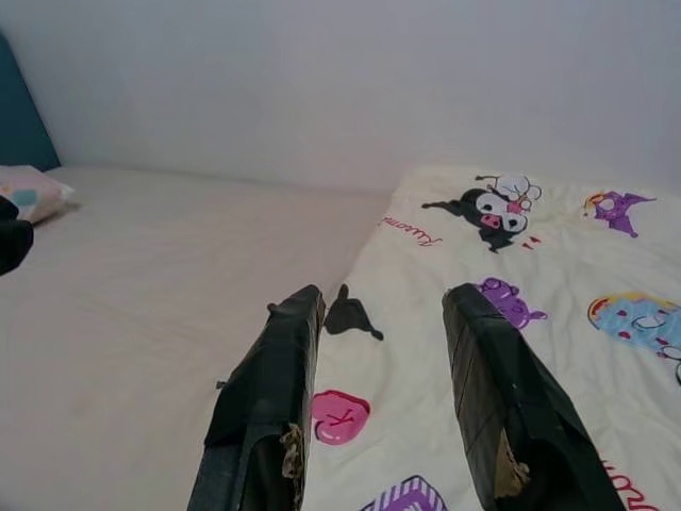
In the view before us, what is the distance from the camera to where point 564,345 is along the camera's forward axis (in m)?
0.573

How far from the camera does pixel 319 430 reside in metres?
0.458

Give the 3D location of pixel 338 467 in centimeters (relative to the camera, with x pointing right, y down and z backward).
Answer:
(0.0, 21.2, -42.5)

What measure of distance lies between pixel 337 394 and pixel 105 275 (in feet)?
2.015

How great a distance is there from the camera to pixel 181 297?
80.5cm

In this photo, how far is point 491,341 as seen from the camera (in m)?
0.077

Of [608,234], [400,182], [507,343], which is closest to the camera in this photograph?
[507,343]

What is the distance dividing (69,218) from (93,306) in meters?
0.425

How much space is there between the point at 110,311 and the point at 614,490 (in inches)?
33.91

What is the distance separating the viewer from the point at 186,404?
1.936ft

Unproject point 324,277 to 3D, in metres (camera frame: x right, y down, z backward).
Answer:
(-0.029, 0.047, -0.812)

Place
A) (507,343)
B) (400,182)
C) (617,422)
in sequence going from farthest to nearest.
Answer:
1. (400,182)
2. (617,422)
3. (507,343)

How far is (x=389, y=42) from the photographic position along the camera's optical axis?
91.2cm

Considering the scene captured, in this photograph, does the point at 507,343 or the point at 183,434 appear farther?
the point at 183,434

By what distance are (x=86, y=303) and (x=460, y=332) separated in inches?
34.60

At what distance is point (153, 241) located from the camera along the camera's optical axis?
97.6 centimetres

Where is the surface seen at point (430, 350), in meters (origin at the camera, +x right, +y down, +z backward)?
(0.120, 0.130, -0.572)

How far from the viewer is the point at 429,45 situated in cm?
88.9

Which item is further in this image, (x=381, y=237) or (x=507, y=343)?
(x=381, y=237)

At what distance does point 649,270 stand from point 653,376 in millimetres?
237

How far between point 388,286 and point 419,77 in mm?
500

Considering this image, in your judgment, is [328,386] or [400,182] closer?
[328,386]

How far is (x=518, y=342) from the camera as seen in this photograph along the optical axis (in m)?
0.076
